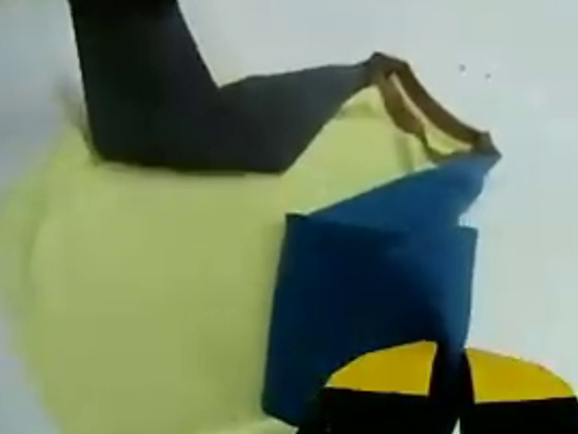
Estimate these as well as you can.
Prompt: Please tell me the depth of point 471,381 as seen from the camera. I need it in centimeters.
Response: 8.9

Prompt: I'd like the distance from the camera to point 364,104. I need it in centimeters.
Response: 41.0

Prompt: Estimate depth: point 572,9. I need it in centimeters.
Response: 66.5

